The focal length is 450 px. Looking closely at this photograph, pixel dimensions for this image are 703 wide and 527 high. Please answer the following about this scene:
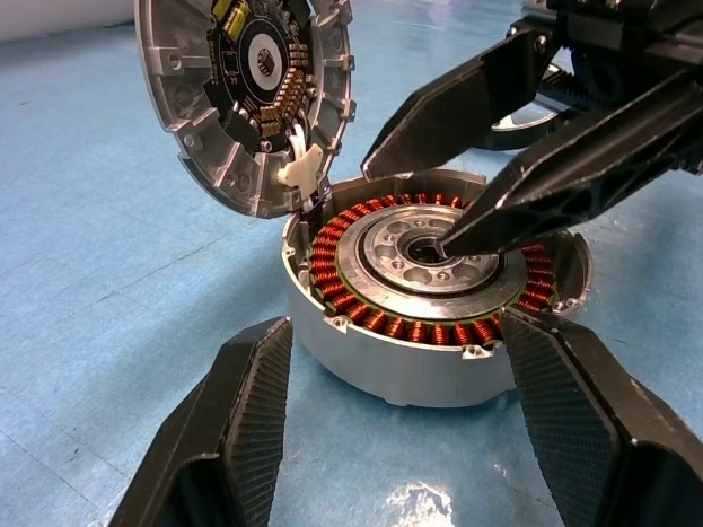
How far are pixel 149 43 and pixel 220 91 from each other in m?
0.026

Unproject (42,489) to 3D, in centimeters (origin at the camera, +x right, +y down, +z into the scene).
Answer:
(-7.8, 5.7, 11.1)

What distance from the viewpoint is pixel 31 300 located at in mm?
163

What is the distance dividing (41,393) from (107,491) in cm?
4.2

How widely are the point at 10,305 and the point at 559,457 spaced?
0.598 feet

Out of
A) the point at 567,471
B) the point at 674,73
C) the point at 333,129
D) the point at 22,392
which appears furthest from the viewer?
the point at 333,129

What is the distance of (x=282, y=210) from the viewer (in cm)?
14.7

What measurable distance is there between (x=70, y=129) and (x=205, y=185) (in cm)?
23.3

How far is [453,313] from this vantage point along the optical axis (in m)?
0.125

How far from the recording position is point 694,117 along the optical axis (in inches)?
3.87

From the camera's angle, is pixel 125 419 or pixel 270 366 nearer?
pixel 270 366

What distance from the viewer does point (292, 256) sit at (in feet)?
0.465

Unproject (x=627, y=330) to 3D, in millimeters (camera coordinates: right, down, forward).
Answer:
(100, 24, 158)

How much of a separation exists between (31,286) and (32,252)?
24 millimetres

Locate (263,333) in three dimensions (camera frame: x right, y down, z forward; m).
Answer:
(-0.018, 0.015, 0.093)

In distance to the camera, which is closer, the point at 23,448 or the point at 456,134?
the point at 23,448

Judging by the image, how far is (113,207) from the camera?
0.710 feet

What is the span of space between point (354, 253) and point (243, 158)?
0.149 ft

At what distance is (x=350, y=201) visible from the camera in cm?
17.0

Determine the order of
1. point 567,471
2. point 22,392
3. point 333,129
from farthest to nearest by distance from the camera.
point 333,129
point 22,392
point 567,471

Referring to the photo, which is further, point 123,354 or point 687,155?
point 123,354

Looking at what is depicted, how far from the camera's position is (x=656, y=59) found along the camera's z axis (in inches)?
4.36

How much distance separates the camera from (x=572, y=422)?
73 millimetres
